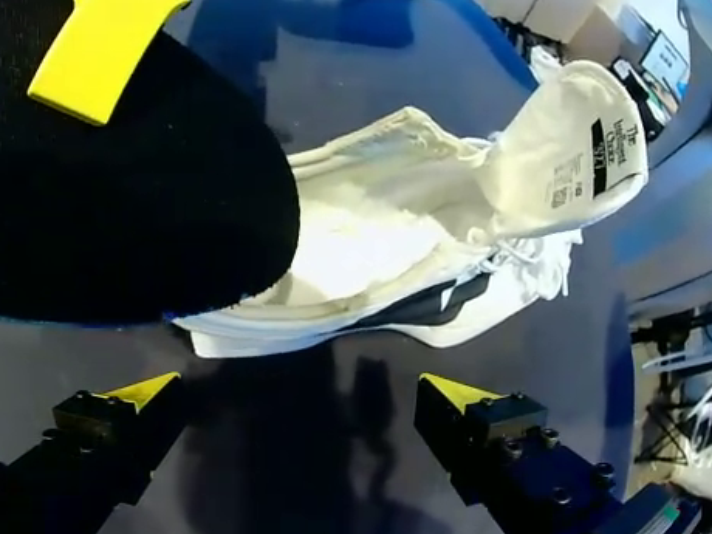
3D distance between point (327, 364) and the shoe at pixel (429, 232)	11.0 cm.
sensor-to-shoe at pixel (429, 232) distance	22.1 cm.
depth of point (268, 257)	9.6 cm.
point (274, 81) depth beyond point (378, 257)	4.8 cm.
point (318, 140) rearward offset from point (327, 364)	4.6 cm.
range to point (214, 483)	15.9 cm.
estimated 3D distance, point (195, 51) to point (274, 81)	10.0 cm.
